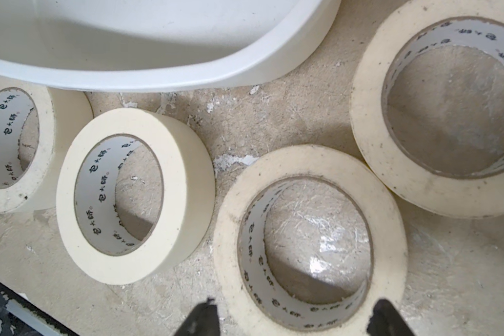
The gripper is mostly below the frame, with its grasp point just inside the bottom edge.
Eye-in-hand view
Input: Say how far the tool tip is from the roll @ (307,333).
Output: Measured at the fingertips, my distance to the roll @ (307,333) is 10.4 cm.
